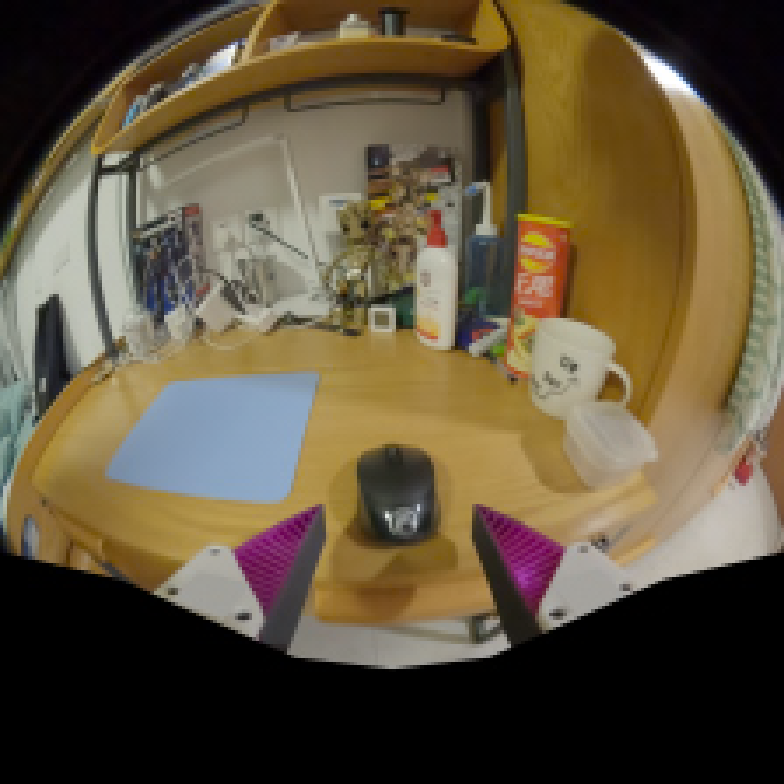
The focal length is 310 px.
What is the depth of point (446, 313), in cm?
41.3
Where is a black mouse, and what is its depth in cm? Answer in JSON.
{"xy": [397, 505], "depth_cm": 18.9}
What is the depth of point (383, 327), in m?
0.512
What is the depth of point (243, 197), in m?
0.538
